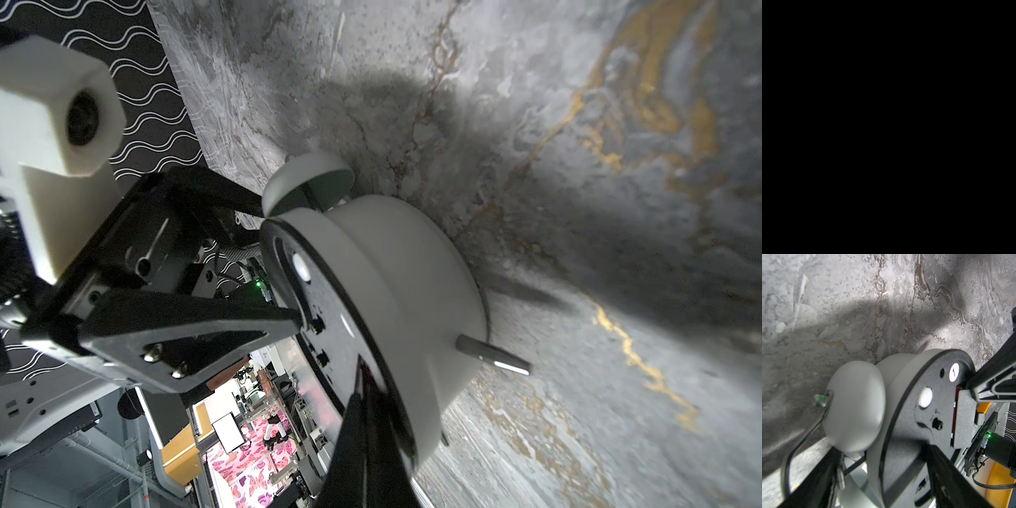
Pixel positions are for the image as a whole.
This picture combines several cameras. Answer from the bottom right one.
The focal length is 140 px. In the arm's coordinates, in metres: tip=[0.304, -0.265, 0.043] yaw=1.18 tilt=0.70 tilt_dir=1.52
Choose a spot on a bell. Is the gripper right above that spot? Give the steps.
Bell: at (854, 405)
Where the gripper would land: (885, 454)
Error right in the picture ≈ -0.023 m
Error up in the picture ≈ 0.042 m
Picture right, in the arm's axes = (cos(yaw), sin(yaw)) = (cos(1.18), sin(1.18)) = (0.381, 0.925)
Picture up, in the arm's axes = (-sin(yaw), cos(yaw)) = (-0.925, 0.381)
Move = error right · picture right + error up · picture up = -0.023 · (0.381, 0.925) + 0.042 · (-0.925, 0.381) = (-0.048, -0.005) m
Goal = tip + move = (0.304, -0.265) + (-0.048, -0.005) = (0.256, -0.270) m
Distance to move = √((-0.048)² + (-0.005)²) = 0.048 m
Lined up (within 0.02 m)? 0.048 ≥ 0.02, so no
